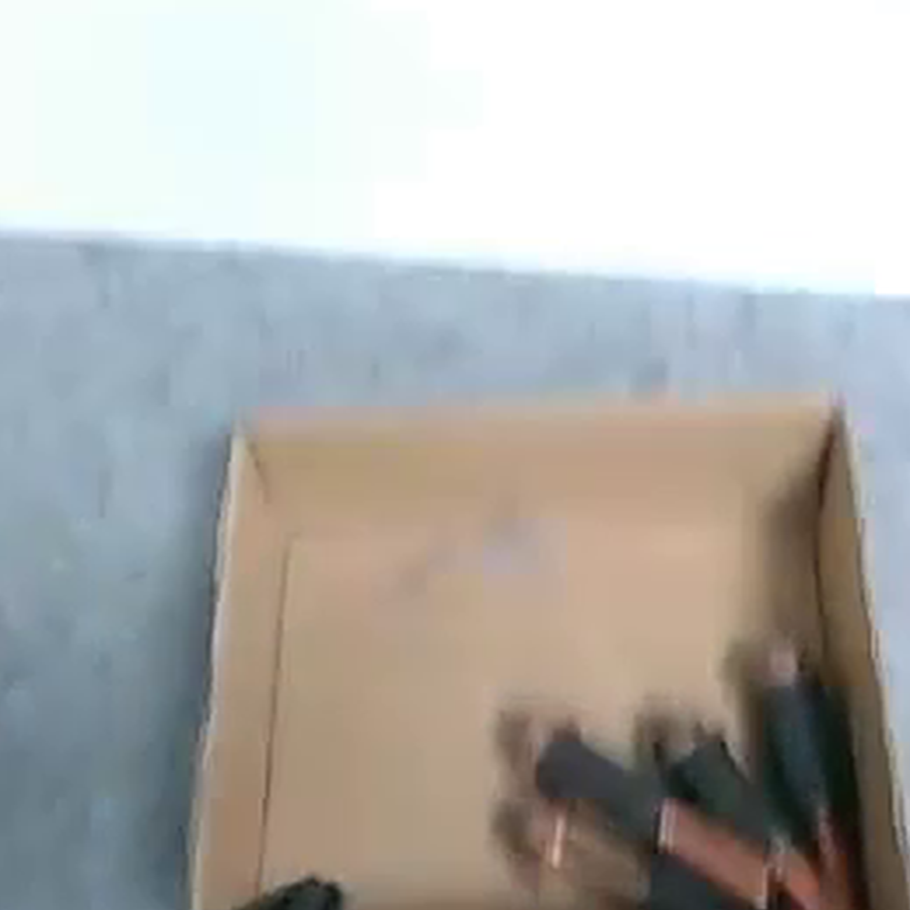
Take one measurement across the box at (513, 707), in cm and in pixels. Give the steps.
Real span ≈ 15.8 cm
Opposite edges: (211, 707), (883, 707)
Span in the image = 883 − 211 = 672 px
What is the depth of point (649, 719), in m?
0.404
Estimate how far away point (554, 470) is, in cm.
41.9
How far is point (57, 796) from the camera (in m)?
0.409
